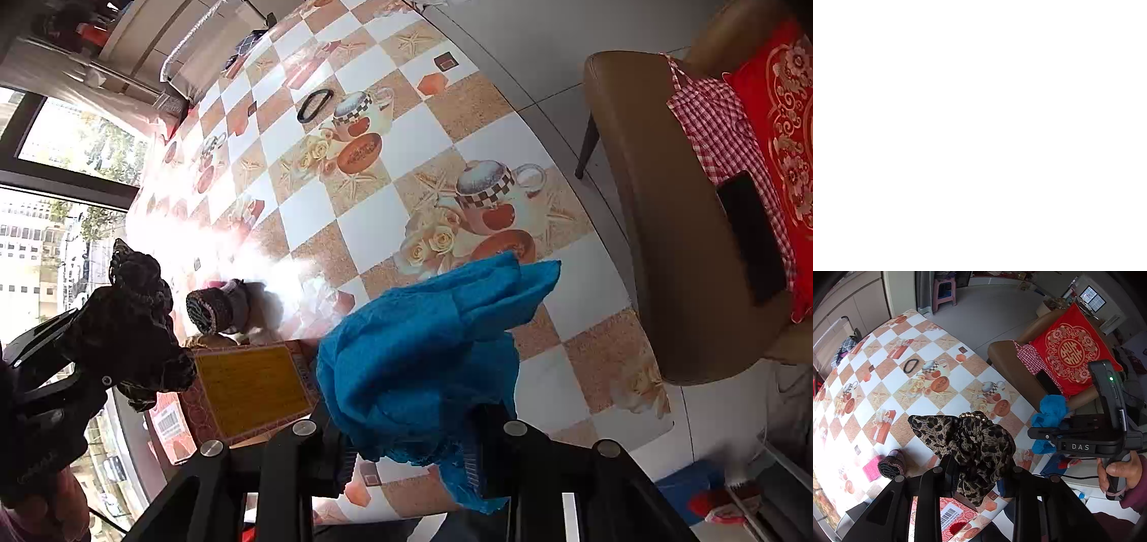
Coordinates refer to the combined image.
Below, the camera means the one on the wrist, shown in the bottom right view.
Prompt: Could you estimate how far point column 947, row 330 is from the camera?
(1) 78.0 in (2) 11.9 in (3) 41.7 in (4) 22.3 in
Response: 3

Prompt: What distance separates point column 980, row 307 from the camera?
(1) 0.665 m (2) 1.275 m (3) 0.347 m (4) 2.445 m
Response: 2

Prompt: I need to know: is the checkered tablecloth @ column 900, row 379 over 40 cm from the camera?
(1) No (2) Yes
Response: 1

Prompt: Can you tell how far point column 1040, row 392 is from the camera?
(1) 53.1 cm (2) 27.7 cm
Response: 1

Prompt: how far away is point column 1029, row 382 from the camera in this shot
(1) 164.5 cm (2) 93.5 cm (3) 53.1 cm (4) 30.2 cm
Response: 3

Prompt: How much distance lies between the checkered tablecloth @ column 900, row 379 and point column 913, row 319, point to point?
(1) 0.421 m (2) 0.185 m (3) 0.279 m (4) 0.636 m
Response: 3

